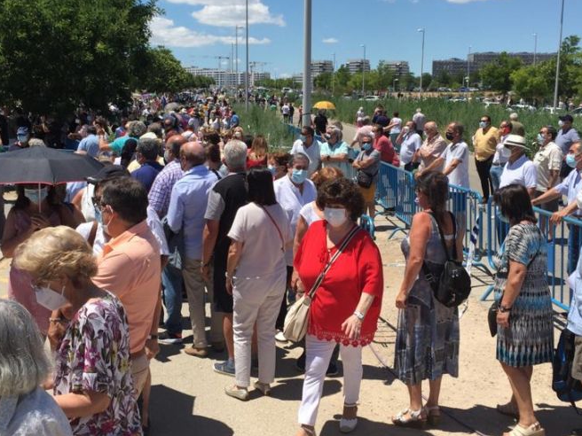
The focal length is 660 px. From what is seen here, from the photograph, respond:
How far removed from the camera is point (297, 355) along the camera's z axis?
6.07 meters

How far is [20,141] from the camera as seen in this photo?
40.5ft

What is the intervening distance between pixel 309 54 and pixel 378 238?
4103 millimetres

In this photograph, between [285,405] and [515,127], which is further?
[515,127]

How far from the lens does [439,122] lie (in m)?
29.8

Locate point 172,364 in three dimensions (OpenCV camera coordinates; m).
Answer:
(-1.03, 1.27, 5.78)

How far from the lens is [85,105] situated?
21.1m

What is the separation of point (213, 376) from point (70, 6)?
1618 centimetres

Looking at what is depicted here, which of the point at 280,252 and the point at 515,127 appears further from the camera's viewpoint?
the point at 515,127

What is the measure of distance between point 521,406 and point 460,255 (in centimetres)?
106

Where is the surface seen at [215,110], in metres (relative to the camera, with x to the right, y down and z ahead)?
(-3.95, -5.62, 34.38)

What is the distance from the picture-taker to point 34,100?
19113 mm

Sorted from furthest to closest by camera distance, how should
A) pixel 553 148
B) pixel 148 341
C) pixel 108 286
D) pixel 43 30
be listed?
pixel 43 30, pixel 553 148, pixel 148 341, pixel 108 286

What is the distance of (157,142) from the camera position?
672 cm

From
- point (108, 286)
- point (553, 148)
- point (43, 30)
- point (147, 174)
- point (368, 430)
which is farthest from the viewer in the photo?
point (43, 30)

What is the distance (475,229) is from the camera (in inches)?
335

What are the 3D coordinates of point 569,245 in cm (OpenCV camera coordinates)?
(276, 27, 658)

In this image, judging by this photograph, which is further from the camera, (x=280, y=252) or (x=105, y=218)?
(x=280, y=252)

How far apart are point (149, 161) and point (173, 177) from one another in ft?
2.23

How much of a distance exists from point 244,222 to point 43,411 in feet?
9.24

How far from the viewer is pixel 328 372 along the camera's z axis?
5.62 metres

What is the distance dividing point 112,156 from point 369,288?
5977 millimetres

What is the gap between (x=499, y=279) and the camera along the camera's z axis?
4402 millimetres
